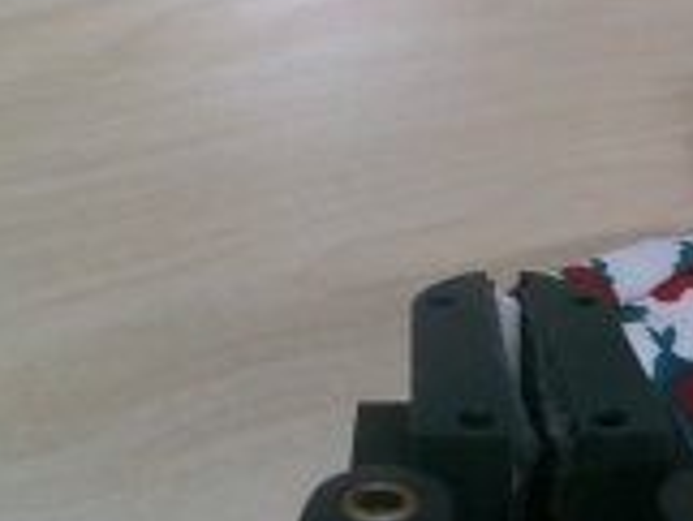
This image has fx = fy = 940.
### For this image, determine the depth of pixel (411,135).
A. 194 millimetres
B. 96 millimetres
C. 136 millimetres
A

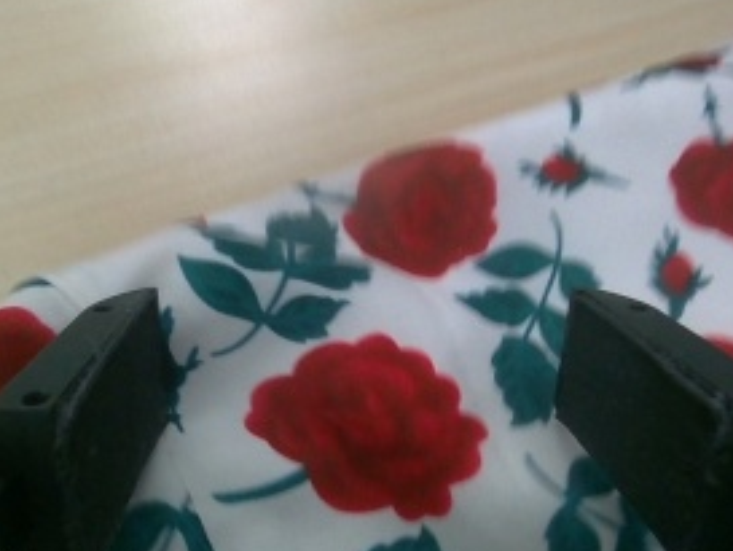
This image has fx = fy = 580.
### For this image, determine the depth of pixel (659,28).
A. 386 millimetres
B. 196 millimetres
B

